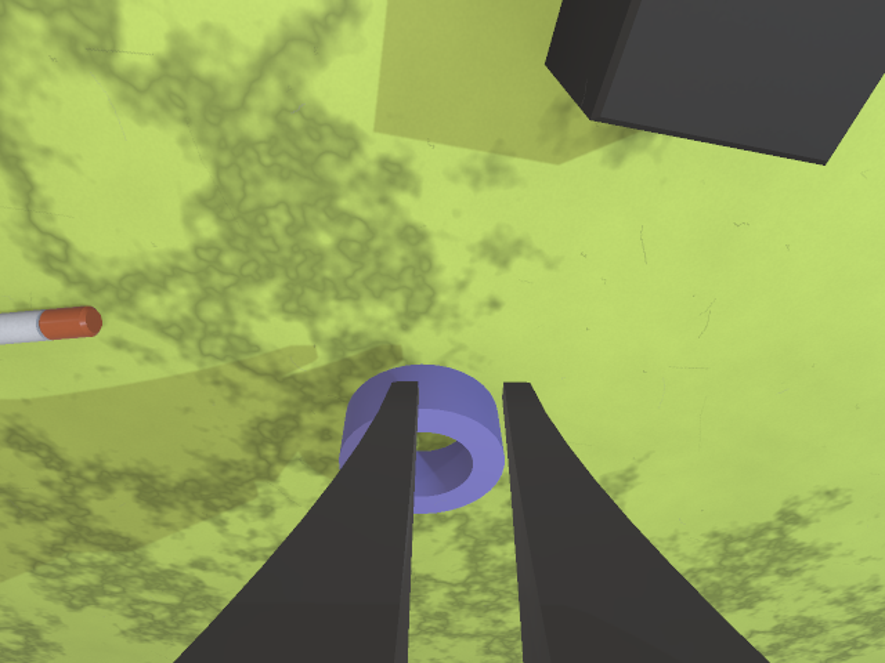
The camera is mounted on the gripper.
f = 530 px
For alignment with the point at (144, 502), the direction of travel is left.
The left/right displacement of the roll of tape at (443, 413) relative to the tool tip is 4 millimetres to the left.
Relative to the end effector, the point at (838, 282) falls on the right.
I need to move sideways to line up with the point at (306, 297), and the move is 43 millimetres to the left.
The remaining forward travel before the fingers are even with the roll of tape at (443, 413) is 13 millimetres.
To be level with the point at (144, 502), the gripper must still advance 26 millimetres.
